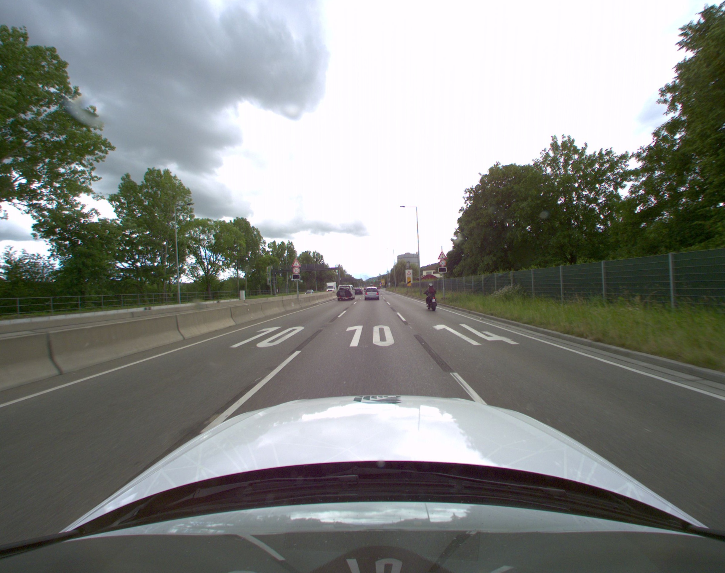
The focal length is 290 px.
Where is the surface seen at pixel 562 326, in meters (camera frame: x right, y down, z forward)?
(5.88, 1.16, 8.19)

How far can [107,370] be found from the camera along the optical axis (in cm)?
572

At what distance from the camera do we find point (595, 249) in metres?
23.8

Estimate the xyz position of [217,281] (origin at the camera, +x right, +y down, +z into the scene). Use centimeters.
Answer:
(-2619, -89, 5307)

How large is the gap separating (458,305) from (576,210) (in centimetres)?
1360

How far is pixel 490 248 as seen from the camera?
1162 inches

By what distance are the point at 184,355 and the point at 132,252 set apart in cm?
3604

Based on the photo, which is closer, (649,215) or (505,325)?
(505,325)

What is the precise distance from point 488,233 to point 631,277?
20968 mm

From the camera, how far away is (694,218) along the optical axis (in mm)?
12075

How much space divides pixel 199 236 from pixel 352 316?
44.9 meters

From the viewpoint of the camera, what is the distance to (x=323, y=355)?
21.3 feet

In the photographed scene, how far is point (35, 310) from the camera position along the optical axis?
85.0 feet

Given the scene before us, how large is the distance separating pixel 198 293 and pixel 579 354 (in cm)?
6194

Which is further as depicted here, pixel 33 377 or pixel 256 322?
pixel 256 322

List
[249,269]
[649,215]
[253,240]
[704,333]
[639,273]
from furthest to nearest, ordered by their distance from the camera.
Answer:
[249,269] → [253,240] → [649,215] → [639,273] → [704,333]

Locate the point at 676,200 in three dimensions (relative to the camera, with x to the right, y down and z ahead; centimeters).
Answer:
(1509, -407, 1320)

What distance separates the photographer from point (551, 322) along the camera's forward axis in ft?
29.3

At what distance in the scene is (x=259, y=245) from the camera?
67.2 metres

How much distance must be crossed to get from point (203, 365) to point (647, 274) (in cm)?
1285

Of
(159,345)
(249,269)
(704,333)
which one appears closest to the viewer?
(704,333)

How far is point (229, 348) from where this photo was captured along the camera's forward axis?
7509 millimetres

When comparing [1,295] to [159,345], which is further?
[1,295]
